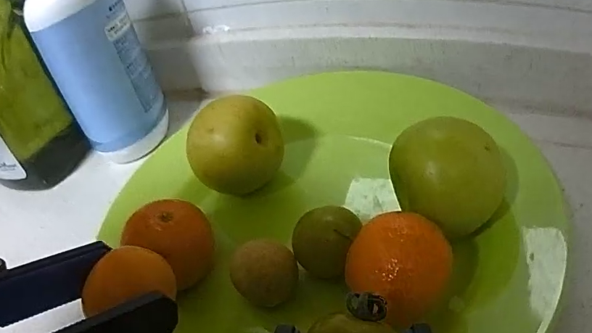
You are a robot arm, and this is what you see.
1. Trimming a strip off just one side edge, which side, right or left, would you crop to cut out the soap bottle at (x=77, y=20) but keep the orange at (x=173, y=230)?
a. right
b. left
b
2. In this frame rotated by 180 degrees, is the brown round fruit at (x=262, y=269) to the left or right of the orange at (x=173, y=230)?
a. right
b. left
b
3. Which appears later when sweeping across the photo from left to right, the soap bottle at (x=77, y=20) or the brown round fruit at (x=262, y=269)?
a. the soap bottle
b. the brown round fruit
b
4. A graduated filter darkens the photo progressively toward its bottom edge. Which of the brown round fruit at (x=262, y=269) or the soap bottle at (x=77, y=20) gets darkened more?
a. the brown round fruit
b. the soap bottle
a
